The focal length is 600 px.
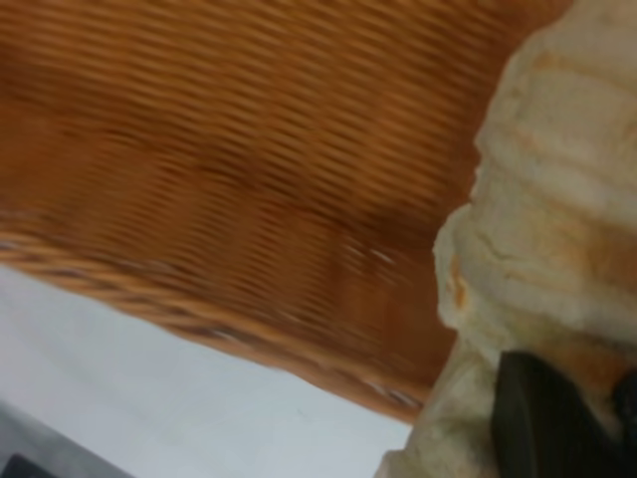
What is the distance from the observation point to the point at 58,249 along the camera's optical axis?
0.217 m

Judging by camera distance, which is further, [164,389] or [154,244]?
[164,389]

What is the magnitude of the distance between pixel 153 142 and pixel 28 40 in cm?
7.2

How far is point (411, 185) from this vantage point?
268 mm

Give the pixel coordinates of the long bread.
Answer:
(556, 190)

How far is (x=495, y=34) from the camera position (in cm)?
25.1

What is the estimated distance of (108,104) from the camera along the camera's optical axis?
0.901 ft

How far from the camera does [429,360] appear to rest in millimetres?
218

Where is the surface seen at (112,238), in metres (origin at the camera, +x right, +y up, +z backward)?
(-0.075, 0.002, -0.229)

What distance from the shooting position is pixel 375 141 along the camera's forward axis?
0.266 m

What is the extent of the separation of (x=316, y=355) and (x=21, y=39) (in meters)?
0.196

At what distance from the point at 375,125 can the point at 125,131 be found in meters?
0.113

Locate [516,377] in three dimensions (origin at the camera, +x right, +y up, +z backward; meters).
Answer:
(0.036, -0.024, -0.110)

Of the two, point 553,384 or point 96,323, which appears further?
point 96,323

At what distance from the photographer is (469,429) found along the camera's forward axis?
117 millimetres

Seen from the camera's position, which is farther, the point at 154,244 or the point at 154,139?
the point at 154,139

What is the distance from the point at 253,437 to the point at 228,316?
0.127 metres

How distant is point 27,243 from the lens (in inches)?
8.49
